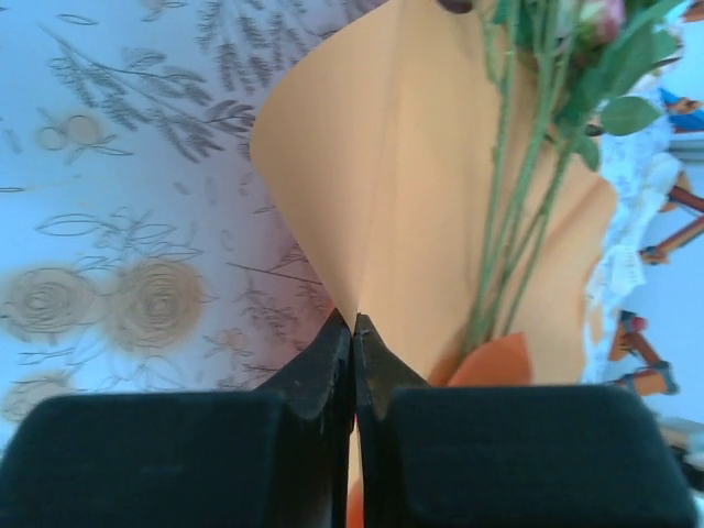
From this vantage point, how far off is the spot at (309, 352)? No need to be exact.
about 0.10 m
The spot at (83, 52) and the spot at (468, 109): distance? No need to be exact.
about 0.25 m
what's the real distance the spot at (418, 215) to the spot at (309, 352)
No need to be exact.
about 0.22 m
